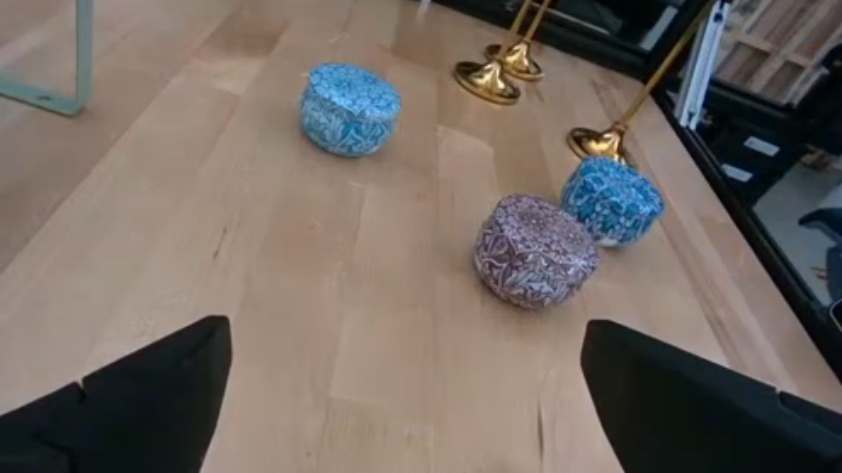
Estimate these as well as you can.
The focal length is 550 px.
Do we move right or left to line up with the blue patterned candle tin near (351, 106)?
Answer:
Left
Do we move right or left to line up with the shiny brass candle stick holder near (592, 143)?
Answer:
Right
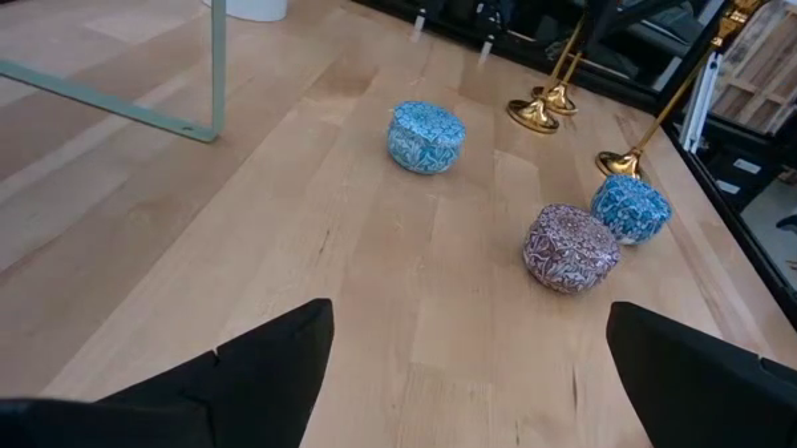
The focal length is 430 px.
Do we move right or left to line up with the blue patterned candle tin near (427, 134)?
Answer:
Left
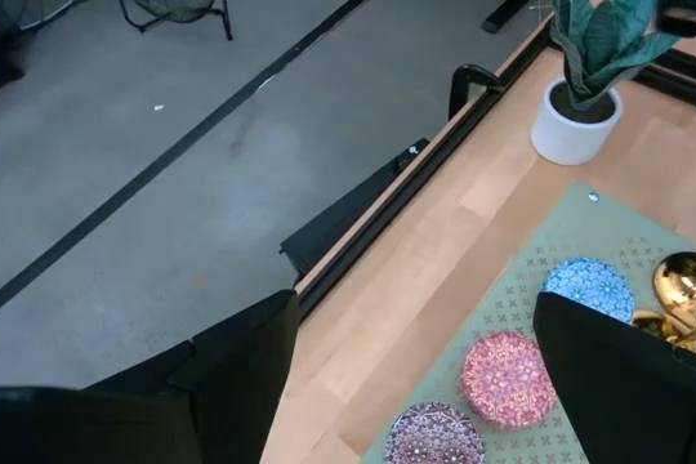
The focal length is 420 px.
Do we move right or left to line up with the round pink patterned candle near (505, 380)?
Answer:
Right
